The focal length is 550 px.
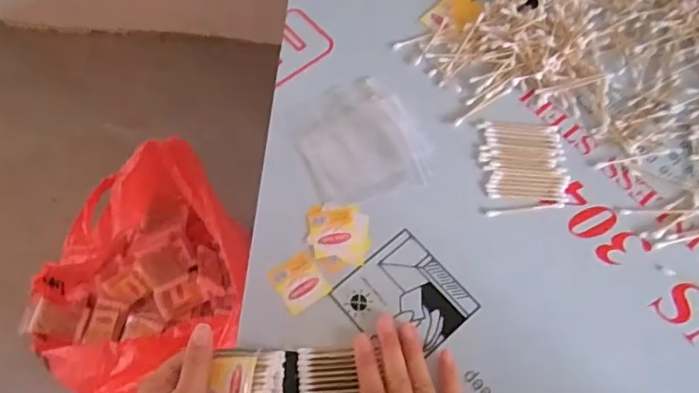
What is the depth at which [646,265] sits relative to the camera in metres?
0.482

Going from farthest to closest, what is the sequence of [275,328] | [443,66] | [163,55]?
[163,55], [443,66], [275,328]

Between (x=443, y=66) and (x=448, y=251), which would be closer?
(x=448, y=251)

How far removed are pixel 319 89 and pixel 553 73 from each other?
231 millimetres

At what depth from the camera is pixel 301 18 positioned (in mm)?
589

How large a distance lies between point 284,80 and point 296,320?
0.241m

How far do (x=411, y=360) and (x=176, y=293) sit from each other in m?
0.536

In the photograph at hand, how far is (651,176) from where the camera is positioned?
0.525 meters

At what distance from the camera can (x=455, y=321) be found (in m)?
0.458

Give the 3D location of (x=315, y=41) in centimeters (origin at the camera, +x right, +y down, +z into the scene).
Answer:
(-3.5, -16.2, 58.0)

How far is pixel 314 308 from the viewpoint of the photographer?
0.460 meters

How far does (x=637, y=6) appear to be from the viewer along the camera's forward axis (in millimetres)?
599

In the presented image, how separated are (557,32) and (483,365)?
34.2cm

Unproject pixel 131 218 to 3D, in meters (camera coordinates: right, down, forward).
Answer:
(-0.288, 0.029, 0.735)

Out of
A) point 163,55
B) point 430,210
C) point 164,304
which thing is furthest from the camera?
point 163,55

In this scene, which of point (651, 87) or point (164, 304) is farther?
point (164, 304)

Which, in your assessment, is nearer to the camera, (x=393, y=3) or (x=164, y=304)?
(x=393, y=3)

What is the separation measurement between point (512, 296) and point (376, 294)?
0.124 m

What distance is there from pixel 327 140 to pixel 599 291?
0.276 meters

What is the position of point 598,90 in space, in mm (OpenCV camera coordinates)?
(246, -105, 548)

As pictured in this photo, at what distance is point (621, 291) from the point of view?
1.551 ft

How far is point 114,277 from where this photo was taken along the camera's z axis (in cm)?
89.1

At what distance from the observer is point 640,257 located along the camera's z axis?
1.588 ft
